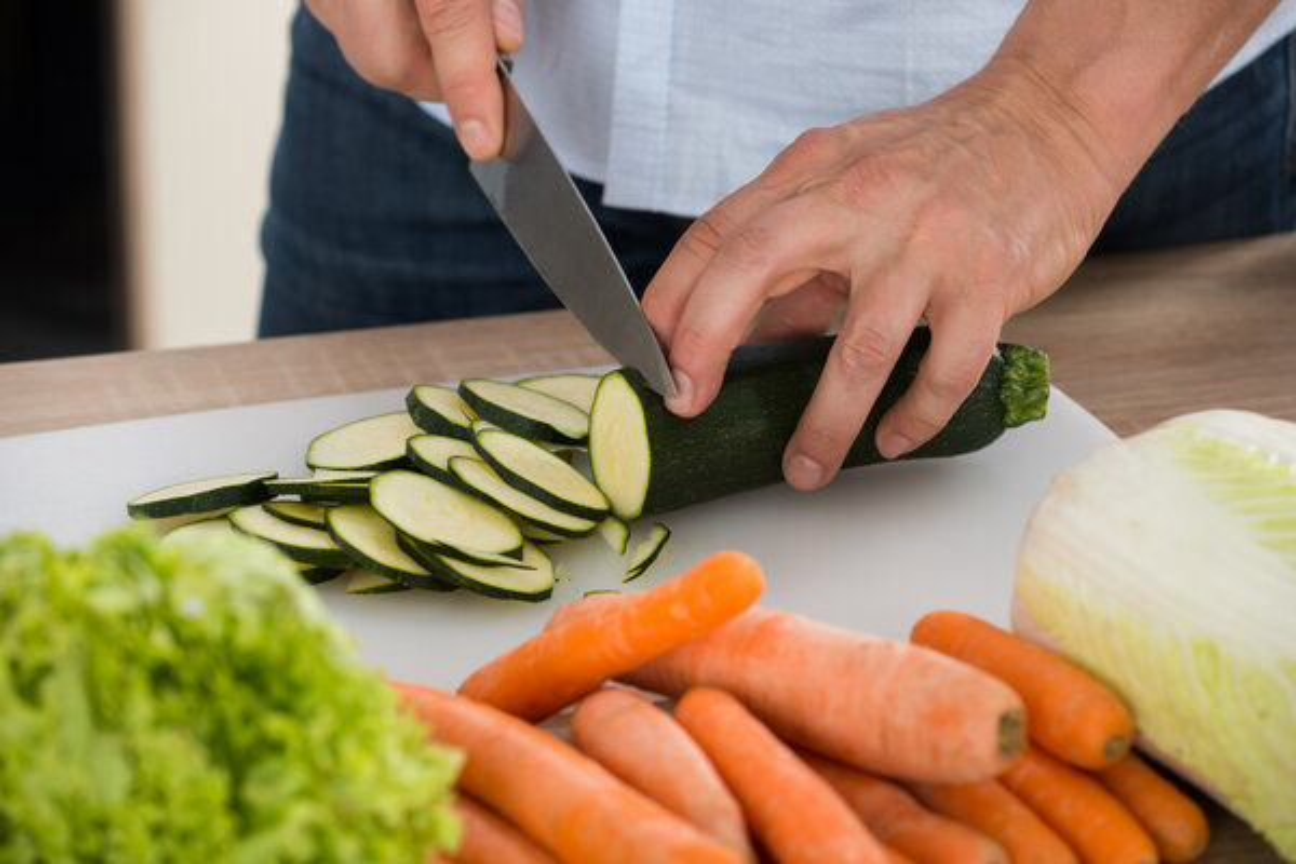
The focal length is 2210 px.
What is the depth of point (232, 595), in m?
0.525
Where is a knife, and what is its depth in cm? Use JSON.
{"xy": [564, 240], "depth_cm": 78.8}
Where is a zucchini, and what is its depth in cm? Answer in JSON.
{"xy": [772, 415], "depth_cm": 80.3}
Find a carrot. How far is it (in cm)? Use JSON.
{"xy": [852, 696], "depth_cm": 62.5}
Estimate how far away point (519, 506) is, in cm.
76.2
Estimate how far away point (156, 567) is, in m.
0.524
